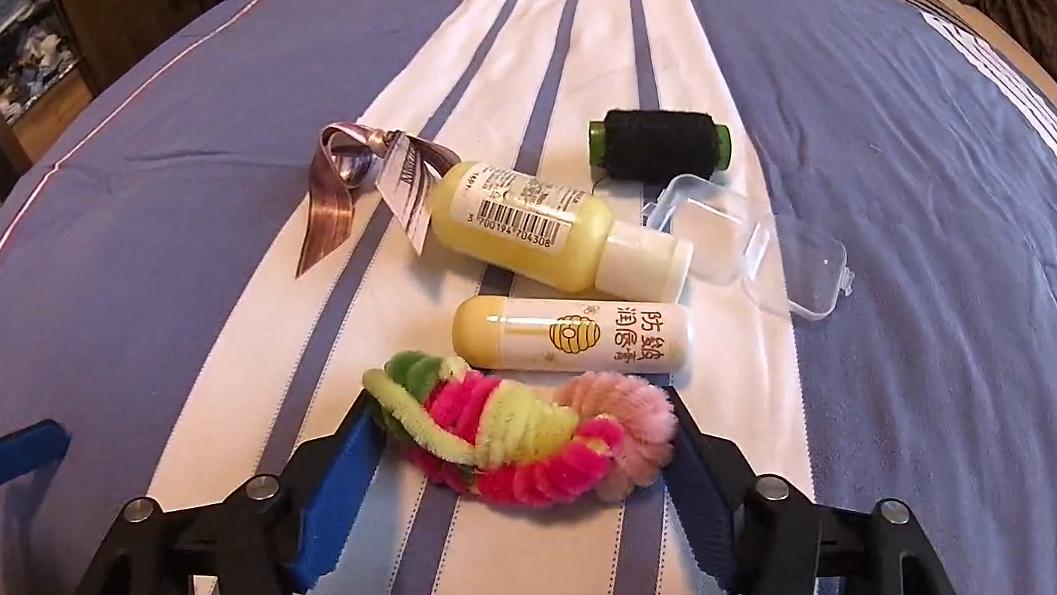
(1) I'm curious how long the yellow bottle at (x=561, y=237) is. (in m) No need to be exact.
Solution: Approximately 0.08 m
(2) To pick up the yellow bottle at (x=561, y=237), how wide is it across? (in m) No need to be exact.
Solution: Approximately 0.03 m
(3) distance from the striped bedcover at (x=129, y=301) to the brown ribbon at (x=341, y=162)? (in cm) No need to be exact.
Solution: Approximately 13 cm
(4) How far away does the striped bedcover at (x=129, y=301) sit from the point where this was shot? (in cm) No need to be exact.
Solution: Approximately 17 cm
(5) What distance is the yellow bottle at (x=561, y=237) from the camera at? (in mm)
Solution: Approximately 131 mm
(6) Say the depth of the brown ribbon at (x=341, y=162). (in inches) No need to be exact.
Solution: Approximately 7 in
